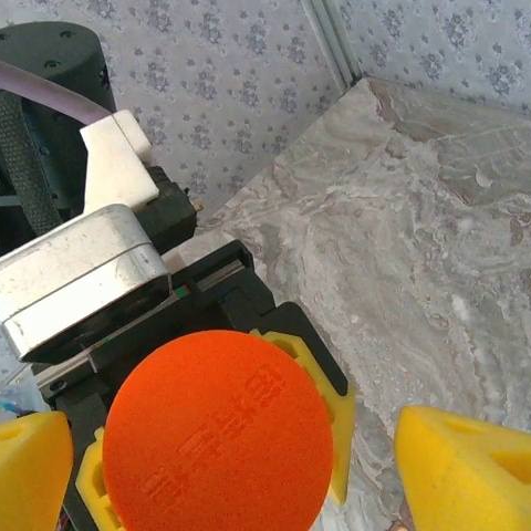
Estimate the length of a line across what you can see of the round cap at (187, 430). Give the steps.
Actual size ≈ 4.8 cm
Endpoints: (105, 430), (330, 430)
Size in the image = 330 - 105 = 225 px
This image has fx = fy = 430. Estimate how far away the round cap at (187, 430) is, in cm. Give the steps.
Depth = focal length · actual size / size in the image = 430 · 4.8 / 225 = 9.2 cm
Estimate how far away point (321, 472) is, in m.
0.089
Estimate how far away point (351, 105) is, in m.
0.756
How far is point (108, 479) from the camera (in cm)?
8.7
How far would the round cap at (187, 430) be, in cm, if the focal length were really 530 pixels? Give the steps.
Depth = focal length · actual size / size in the image = 530 · 4.8 / 225 = 11.3 cm
